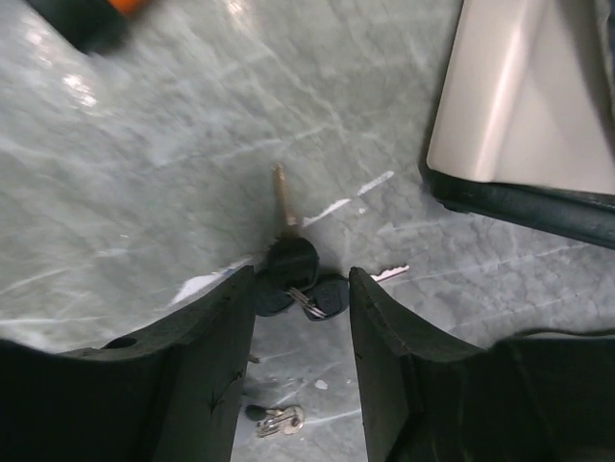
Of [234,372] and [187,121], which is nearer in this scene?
[234,372]

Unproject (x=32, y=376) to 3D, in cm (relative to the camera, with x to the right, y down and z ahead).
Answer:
(-2.9, 1.5, 3.8)

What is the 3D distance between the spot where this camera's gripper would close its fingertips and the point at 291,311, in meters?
0.035

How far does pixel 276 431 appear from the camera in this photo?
20.2cm

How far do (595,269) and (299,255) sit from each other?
181 millimetres

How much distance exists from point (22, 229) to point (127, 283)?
4.1 cm

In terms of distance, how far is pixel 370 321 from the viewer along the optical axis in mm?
92

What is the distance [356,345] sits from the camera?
0.121 meters

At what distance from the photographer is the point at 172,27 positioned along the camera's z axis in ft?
0.410

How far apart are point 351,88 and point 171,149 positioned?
7.2cm

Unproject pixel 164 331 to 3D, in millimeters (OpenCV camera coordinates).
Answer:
(-33, 23, 84)

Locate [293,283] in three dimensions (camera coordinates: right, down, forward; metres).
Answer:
(-0.009, 0.023, 0.159)

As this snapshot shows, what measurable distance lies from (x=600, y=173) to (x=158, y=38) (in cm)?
18.1

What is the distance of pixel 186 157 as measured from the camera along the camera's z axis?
0.141m

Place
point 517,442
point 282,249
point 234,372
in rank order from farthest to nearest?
1. point 282,249
2. point 234,372
3. point 517,442

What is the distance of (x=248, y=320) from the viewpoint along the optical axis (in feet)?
0.440

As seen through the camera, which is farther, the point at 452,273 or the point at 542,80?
the point at 452,273

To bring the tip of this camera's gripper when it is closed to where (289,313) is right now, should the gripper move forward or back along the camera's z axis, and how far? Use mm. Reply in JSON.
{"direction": "forward", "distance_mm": 28}

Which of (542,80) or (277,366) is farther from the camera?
(277,366)

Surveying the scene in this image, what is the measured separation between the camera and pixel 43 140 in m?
0.128

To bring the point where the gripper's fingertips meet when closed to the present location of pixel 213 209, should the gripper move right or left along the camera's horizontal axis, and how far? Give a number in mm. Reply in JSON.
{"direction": "left", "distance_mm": 35}

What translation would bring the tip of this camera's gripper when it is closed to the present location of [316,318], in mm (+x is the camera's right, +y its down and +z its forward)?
(6, 22, 24)

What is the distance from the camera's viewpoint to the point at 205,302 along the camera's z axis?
0.344ft

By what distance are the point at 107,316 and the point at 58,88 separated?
0.089 m

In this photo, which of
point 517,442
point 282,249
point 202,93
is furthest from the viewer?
point 282,249

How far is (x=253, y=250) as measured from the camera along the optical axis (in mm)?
161

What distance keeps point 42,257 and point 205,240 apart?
0.060 m
